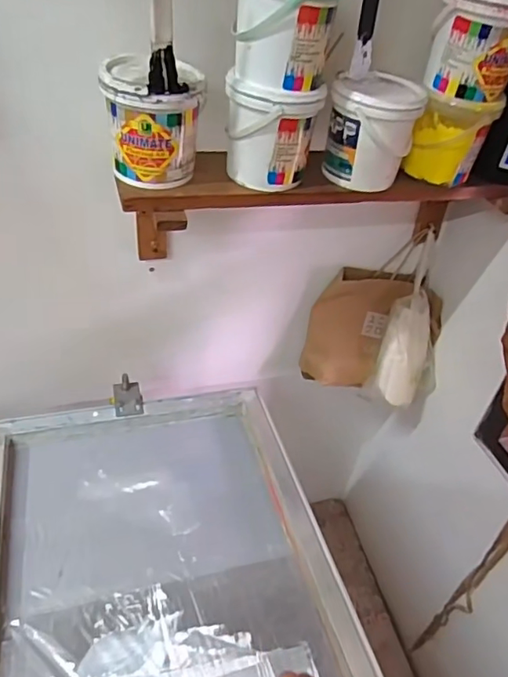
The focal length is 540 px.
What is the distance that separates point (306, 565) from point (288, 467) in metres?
0.155

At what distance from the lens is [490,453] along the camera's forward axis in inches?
41.07

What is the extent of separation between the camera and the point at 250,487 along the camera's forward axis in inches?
32.79

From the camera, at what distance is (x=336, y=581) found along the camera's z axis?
0.706 m

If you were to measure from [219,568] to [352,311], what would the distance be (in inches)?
22.81

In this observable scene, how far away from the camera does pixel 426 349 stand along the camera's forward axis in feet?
3.753

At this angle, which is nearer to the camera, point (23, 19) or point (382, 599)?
point (23, 19)

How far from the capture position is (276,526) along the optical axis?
0.781 m

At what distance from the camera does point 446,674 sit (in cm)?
121.4

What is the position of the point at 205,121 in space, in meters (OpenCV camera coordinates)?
(-0.065, -0.288, 0.717)

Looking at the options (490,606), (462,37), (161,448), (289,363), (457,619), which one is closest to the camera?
(462,37)

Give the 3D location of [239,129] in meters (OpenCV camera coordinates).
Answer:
(-0.018, -0.261, 0.675)

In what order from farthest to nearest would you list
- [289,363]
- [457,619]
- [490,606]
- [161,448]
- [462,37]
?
[289,363], [457,619], [490,606], [161,448], [462,37]

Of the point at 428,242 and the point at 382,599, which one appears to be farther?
the point at 382,599

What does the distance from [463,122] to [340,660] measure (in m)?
0.703

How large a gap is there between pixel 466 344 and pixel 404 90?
533 millimetres

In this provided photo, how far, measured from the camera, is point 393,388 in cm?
114.4

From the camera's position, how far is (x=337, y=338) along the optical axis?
1124mm

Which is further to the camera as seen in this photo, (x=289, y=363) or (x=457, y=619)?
(x=289, y=363)

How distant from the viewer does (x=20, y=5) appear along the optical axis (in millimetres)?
719

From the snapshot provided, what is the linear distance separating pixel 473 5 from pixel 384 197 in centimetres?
25.2

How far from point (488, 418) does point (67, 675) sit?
2.673ft

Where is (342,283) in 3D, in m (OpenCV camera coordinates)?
(0.178, -0.110, 1.078)
